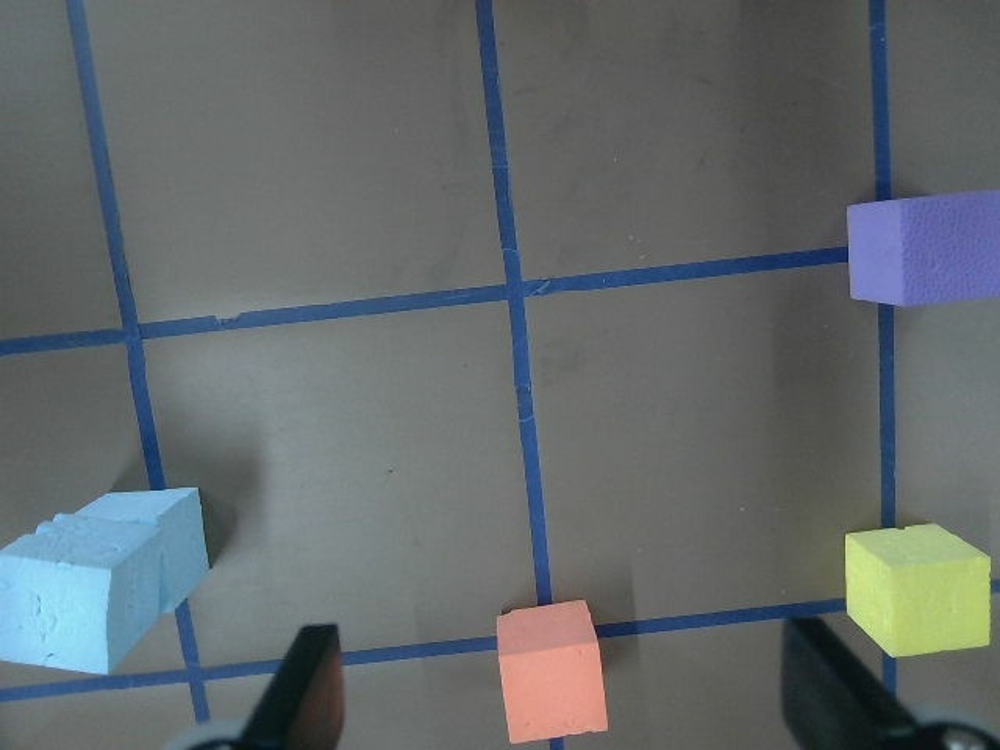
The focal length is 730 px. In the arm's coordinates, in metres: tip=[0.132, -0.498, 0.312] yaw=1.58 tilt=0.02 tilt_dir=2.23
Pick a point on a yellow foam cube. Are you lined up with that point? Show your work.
Yellow foam cube: pixel (914, 588)
Spot straight below the gripper: (514, 416)
Error right in the image ≈ 0.235 m
Error up in the image ≈ -0.102 m
Image right, in the arm's axes = (cos(yaw), sin(yaw)) = (cos(1.58), sin(1.58)) = (-0.009, 1.000)
Image up, in the arm's axes = (-sin(yaw), cos(yaw)) = (-1.000, -0.009)
Move = error right · image right + error up · image up = 0.235 · (-0.009, 1.000) + (-0.102) · (-1.000, -0.009) = (0.100, 0.236) m
New position = tip + move = (0.132, -0.498) + (0.100, 0.236) = (0.232, -0.262) m
Distance to move = √(0.100² + 0.236²) = 0.256 m
Lined up (within 0.02 m)? 0.256 ≥ 0.02, so no
